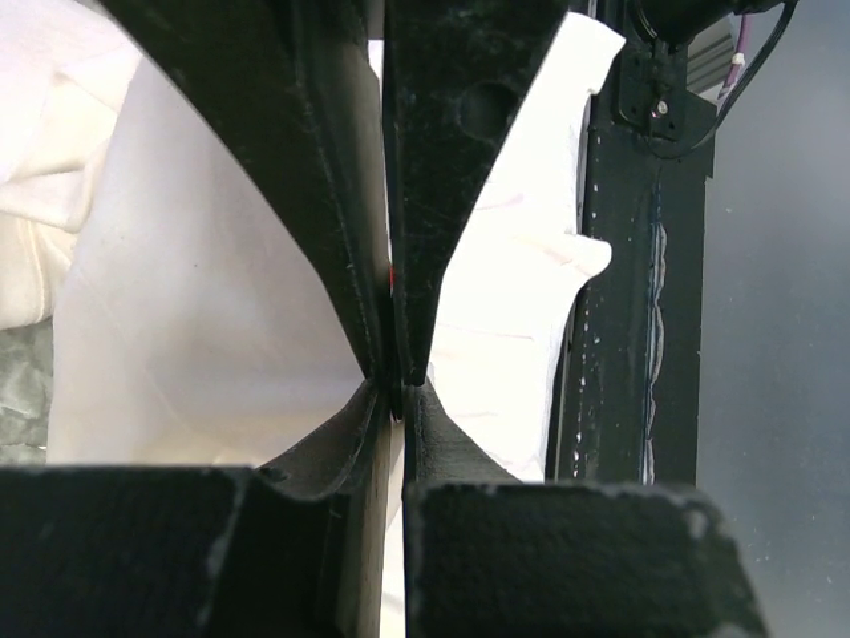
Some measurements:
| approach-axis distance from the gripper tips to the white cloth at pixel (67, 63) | 5.9 in |
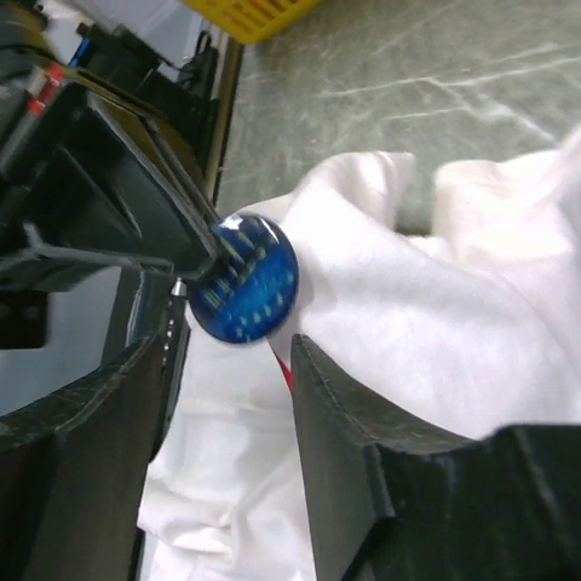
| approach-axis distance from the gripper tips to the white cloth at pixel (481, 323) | 1.6 in |
